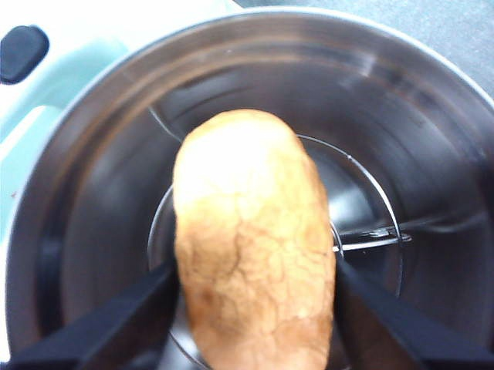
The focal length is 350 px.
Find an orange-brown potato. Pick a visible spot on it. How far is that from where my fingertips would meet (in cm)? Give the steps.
Where the fingertips would meet: at (255, 267), depth ≈ 12.3 cm
Orange-brown potato: at (251, 247), depth ≈ 9.5 cm
Ahead = object depth - fingertip depth = 9.5 - 12.3 = -2.8 cm
Right of the fingertips ≈ -0.2 cm
Down from the fingertips ≈ -1.2 cm
Distance = √(ahead² + right² + down²) = √((-2.8)² + (-0.2)² + (-1.2)²) = 3.1 cm
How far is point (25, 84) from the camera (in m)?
0.12
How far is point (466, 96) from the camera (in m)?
0.09
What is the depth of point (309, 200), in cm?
9.9
